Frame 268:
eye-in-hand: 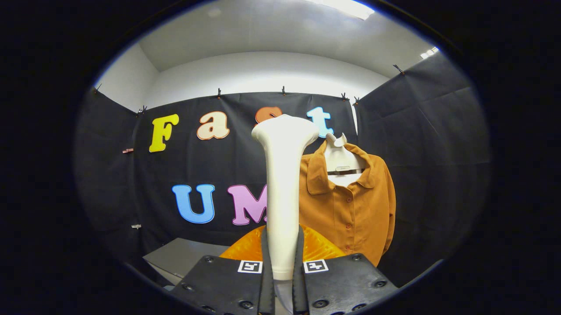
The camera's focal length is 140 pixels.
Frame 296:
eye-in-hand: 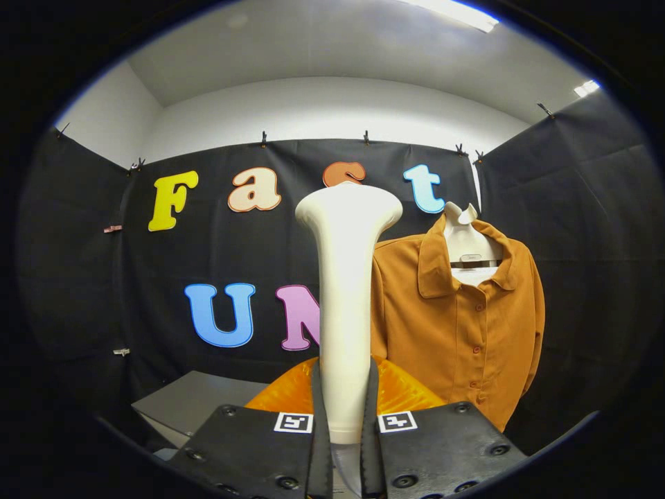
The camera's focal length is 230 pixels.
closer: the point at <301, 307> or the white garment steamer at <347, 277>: the white garment steamer at <347, 277>
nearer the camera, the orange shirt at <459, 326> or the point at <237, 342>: the orange shirt at <459, 326>
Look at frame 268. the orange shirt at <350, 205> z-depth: 36.2 cm
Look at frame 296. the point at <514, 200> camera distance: 80.2 cm
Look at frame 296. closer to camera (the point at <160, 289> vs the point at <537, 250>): the point at <537, 250>
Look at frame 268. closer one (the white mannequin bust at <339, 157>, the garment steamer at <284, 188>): the garment steamer
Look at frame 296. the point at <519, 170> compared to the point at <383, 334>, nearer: the point at <383, 334>
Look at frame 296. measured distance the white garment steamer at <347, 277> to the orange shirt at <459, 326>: 32.4 cm
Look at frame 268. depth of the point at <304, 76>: 113.0 cm
